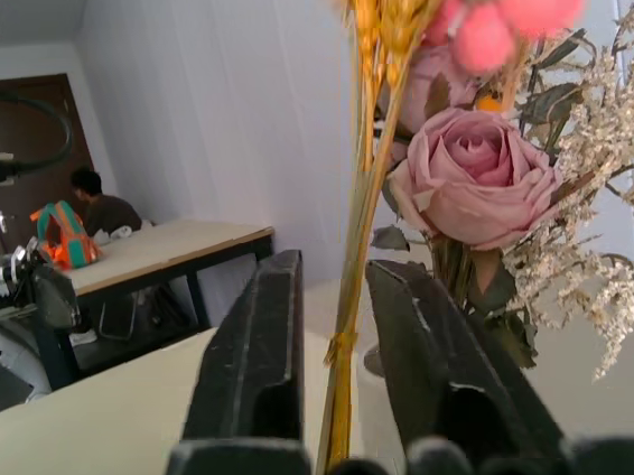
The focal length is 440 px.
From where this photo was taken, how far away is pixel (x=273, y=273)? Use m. 0.084
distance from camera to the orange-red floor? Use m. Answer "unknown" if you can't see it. unknown
